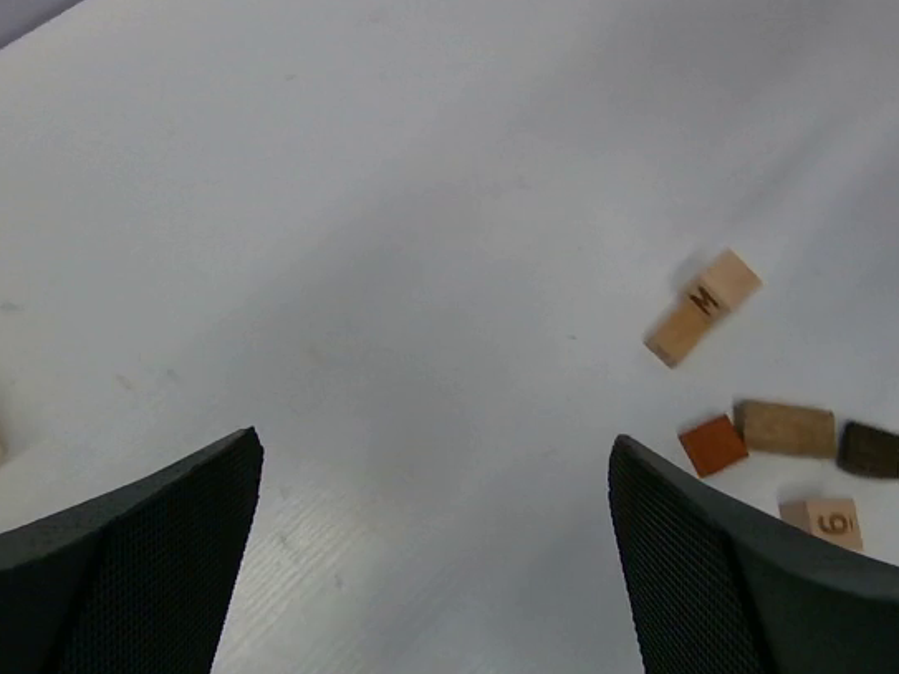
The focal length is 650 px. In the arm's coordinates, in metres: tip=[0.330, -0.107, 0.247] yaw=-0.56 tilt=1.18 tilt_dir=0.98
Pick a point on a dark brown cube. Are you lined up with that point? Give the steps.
Dark brown cube: at (868, 452)
Going straight down, the gripper lands at: (425, 523)
Gap right in the picture: about 0.267 m
Gap up in the picture: about 0.042 m
Picture right, in the arm's axes = (cos(yaw), sin(yaw)) = (cos(-0.56), sin(-0.56)) = (0.847, -0.531)
Picture up, in the arm's axes = (-sin(yaw), cos(yaw)) = (0.531, 0.847)
Move = gap right * picture right + gap up * picture up = 0.267 * (0.847, -0.531) + 0.042 * (0.531, 0.847) = (0.248, -0.106) m
Target = tip + move = (0.330, -0.107) + (0.248, -0.106) = (0.578, -0.213) m
Length of the move = sqrt(0.248^2 + (-0.106)^2) = 0.270 m
Lined up (within 0.02 m)? 0.270 >= 0.02, so no
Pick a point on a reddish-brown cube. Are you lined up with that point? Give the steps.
Reddish-brown cube: at (714, 444)
Going straight down, the gripper lands at: (425, 523)
Gap right in the picture: about 0.173 m
Gap up in the picture: about 0.047 m
Picture right, in the arm's axes = (cos(yaw), sin(yaw)) = (cos(-0.56), sin(-0.56)) = (0.847, -0.531)
Picture up, in the arm's axes = (-sin(yaw), cos(yaw)) = (0.531, 0.847)
Move = gap right * picture right + gap up * picture up = 0.173 * (0.847, -0.531) + 0.047 * (0.531, 0.847) = (0.171, -0.052) m
Target = tip + move = (0.330, -0.107) + (0.171, -0.052) = (0.501, -0.159) m
Length of the move = sqrt(0.171^2 + (-0.052)^2) = 0.179 m
Lined up (within 0.02 m)? 0.179 >= 0.02, so no
